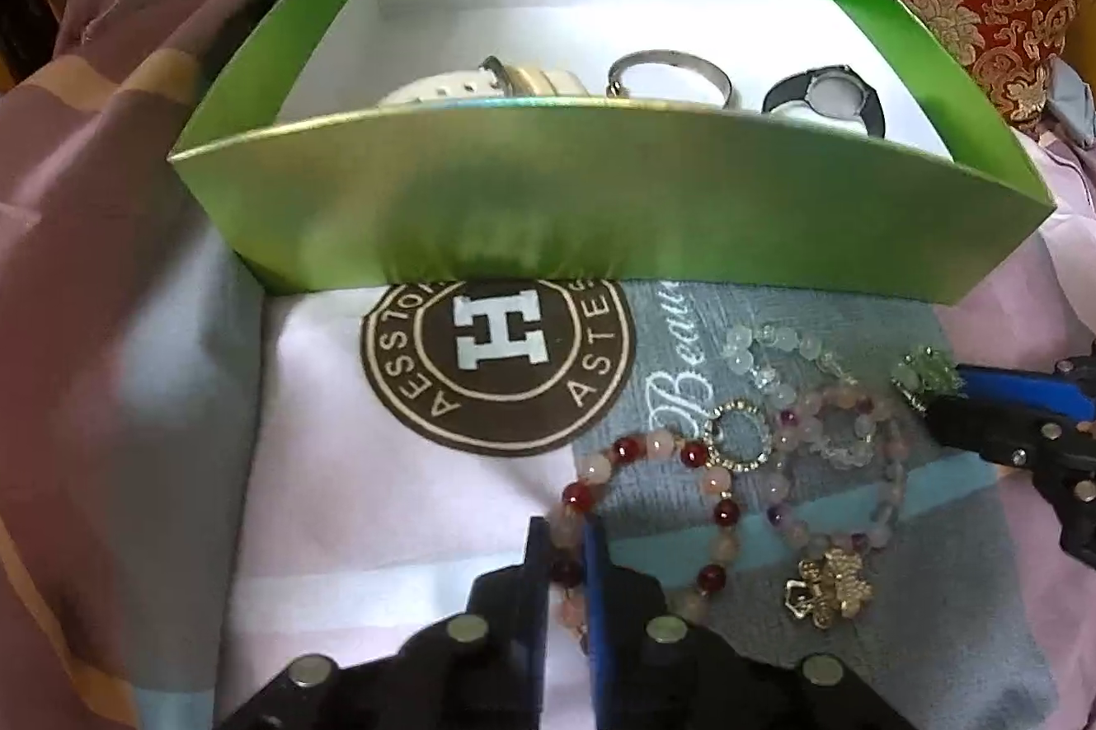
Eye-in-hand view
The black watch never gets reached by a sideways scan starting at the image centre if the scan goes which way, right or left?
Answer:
Left
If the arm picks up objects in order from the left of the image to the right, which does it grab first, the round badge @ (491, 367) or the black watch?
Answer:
The round badge
